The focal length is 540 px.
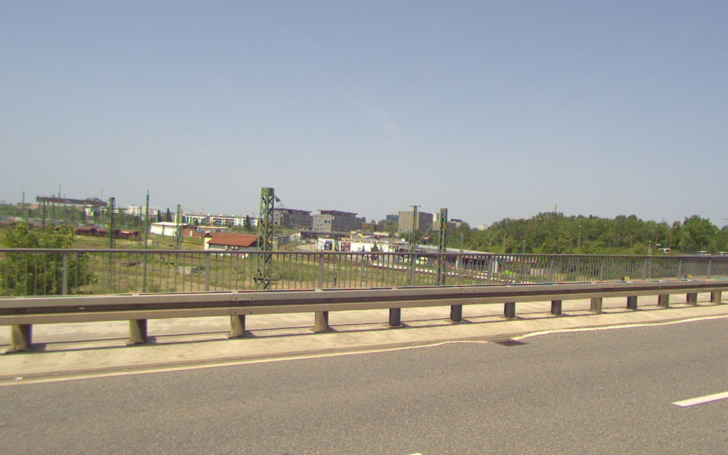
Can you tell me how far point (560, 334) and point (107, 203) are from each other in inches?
2444

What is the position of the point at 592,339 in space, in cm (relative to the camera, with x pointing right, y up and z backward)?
(358, -169, -850)

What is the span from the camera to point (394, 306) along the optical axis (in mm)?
9048

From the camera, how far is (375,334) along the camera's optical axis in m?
8.21

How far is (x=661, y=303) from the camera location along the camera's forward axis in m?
12.8

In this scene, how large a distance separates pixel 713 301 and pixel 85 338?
14.2 meters

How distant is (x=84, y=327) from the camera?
24.7 feet

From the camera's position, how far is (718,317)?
11.6 meters

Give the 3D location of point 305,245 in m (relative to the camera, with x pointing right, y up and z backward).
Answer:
(-1.25, -0.36, -11.47)

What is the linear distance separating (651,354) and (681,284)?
6936 mm

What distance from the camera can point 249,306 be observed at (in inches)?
298

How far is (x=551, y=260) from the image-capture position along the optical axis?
15257mm

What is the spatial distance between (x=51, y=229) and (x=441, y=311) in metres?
18.1

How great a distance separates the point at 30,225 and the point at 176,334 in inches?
736

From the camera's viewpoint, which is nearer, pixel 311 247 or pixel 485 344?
pixel 485 344

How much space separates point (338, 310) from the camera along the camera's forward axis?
9.69 meters

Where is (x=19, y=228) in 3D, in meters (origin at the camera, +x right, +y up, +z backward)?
(-13.33, -0.04, -21.06)

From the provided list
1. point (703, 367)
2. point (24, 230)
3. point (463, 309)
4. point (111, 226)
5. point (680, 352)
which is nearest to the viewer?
point (703, 367)

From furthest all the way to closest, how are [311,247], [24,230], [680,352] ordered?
[24,230], [311,247], [680,352]

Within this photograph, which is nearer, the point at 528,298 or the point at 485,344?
the point at 485,344

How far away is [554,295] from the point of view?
11.1 meters

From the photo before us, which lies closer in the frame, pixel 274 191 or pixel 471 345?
pixel 471 345

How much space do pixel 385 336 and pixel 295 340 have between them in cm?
140
